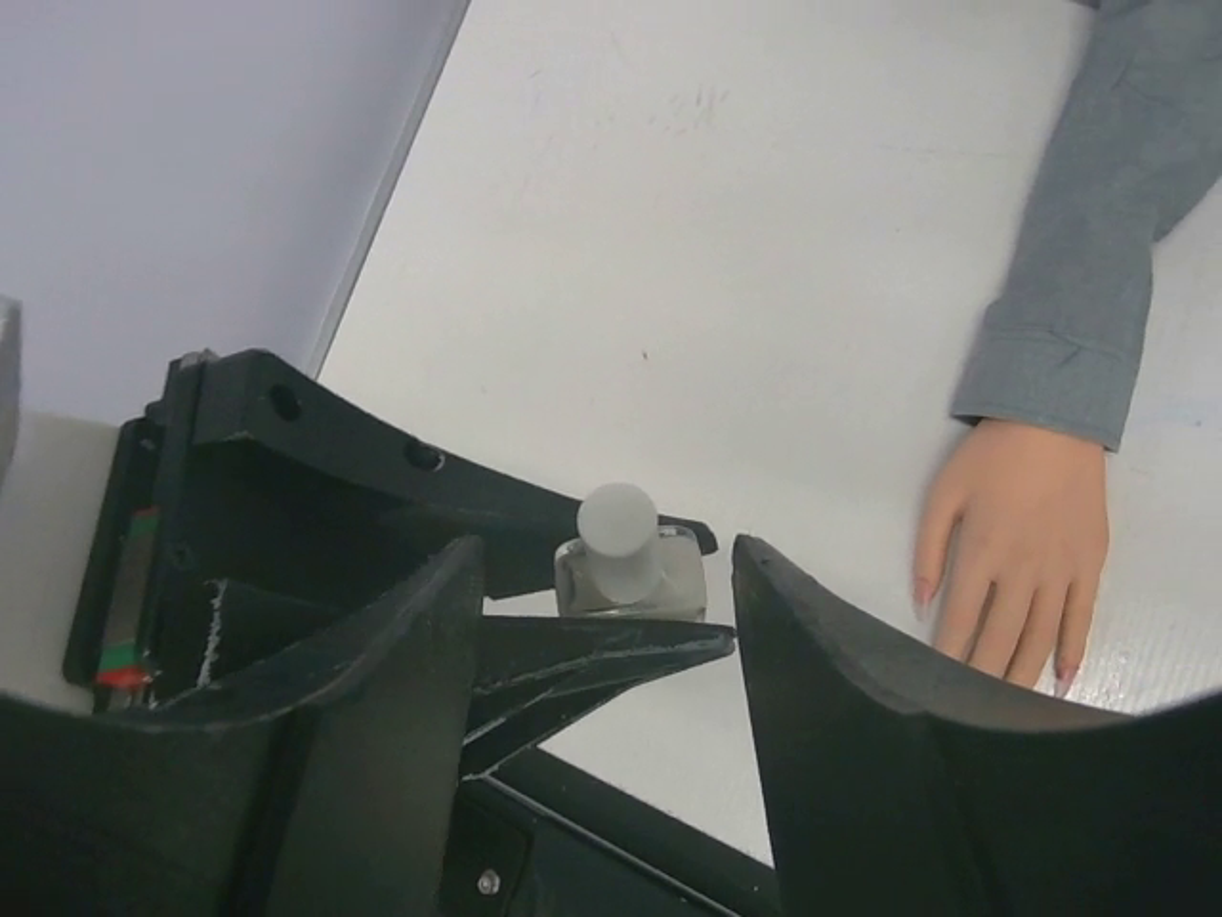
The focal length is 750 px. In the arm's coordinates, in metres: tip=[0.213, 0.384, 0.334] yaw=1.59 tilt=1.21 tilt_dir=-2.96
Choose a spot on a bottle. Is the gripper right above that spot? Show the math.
Bottle: at (631, 564)
Spot straight below the gripper: (611, 558)
Error right in the picture: about 0.002 m
Error up in the picture: about -0.001 m
Picture right, in the arm's axes = (cos(yaw), sin(yaw)) = (cos(1.59), sin(1.59)) = (-0.019, 1.000)
Picture up, in the arm's axes = (-sin(yaw), cos(yaw)) = (-1.000, -0.019)
Move = error right * picture right + error up * picture up = 0.002 * (-0.019, 1.000) + (-0.001) * (-1.000, -0.019) = (0.001, 0.002) m
Goal = tip + move = (0.213, 0.384) + (0.001, 0.002) = (0.214, 0.386) m
Distance to move = sqrt(0.001^2 + 0.002^2) = 0.002 m
Lined up (within 0.02 m)? 0.002 < 0.02, so yes
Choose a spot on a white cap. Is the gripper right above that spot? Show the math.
White cap: at (617, 516)
Spot straight below the gripper: (611, 558)
Error right in the picture: about 0.004 m
Error up in the picture: about 0.007 m
Picture right, in the arm's axes = (cos(yaw), sin(yaw)) = (cos(1.59), sin(1.59)) = (-0.019, 1.000)
Picture up, in the arm's axes = (-sin(yaw), cos(yaw)) = (-1.000, -0.019)
Move = error right * picture right + error up * picture up = 0.004 * (-0.019, 1.000) + 0.007 * (-1.000, -0.019) = (-0.007, 0.004) m
Goal = tip + move = (0.213, 0.384) + (-0.007, 0.004) = (0.206, 0.388) m
Distance to move = sqrt((-0.007)^2 + 0.004^2) = 0.008 m
Lined up (within 0.02 m)? 0.008 < 0.02, so yes
